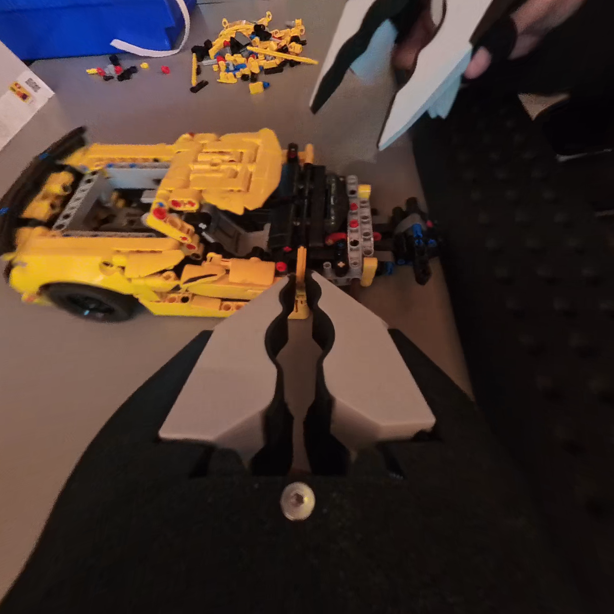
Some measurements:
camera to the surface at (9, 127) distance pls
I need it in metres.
0.304 metres
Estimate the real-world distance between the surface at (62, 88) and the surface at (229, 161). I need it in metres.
0.396 metres
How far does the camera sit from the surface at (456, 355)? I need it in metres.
0.171 metres
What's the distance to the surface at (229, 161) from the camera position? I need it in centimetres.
15.4 centimetres
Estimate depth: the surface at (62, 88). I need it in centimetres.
35.8 centimetres
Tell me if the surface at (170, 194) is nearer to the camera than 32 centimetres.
yes
